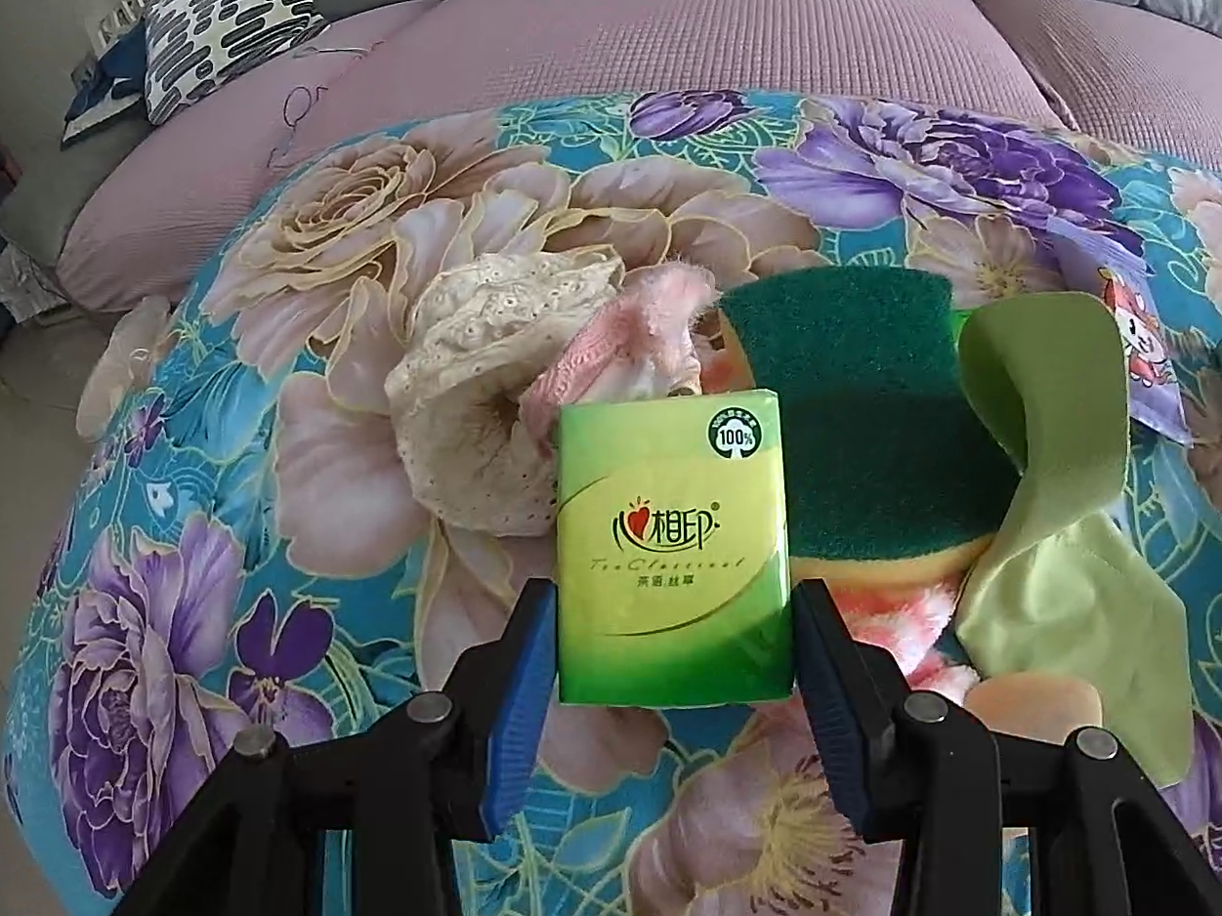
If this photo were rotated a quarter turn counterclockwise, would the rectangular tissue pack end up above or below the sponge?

Below.

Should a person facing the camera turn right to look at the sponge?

No.

